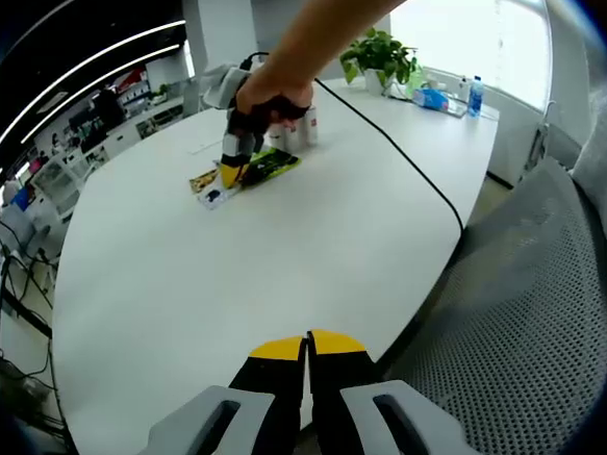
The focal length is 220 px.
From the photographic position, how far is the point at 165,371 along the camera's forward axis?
0.475 ft

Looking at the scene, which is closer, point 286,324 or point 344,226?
point 286,324

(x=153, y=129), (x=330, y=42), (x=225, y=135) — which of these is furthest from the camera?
(x=153, y=129)

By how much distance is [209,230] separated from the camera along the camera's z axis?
0.277 metres

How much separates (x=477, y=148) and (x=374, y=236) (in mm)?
481

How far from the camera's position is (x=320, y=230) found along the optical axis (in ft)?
0.853

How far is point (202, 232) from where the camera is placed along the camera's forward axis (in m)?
0.276

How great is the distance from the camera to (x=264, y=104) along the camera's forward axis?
25.1cm

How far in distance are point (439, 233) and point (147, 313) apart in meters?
0.362

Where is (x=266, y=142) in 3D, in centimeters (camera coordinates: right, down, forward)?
(-8.5, -19.5, 47.4)

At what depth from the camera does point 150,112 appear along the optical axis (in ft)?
5.997

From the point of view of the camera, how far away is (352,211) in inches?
11.01

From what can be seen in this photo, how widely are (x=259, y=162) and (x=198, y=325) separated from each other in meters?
0.301

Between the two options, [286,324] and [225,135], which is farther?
[225,135]

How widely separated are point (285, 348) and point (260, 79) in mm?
266

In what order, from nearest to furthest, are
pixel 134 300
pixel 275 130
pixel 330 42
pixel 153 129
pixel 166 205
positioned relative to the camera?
1. pixel 330 42
2. pixel 134 300
3. pixel 166 205
4. pixel 275 130
5. pixel 153 129

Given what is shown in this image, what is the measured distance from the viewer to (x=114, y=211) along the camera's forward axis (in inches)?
13.97

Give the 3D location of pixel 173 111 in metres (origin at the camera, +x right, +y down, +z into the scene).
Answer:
(-1.891, -1.696, 2.489)

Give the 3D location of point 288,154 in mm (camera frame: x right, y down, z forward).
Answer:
(-27, -138, 403)

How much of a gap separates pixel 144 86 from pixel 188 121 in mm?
5720

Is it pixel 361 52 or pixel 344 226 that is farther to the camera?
pixel 361 52

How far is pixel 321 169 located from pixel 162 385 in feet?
1.222

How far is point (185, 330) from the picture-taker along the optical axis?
0.178m
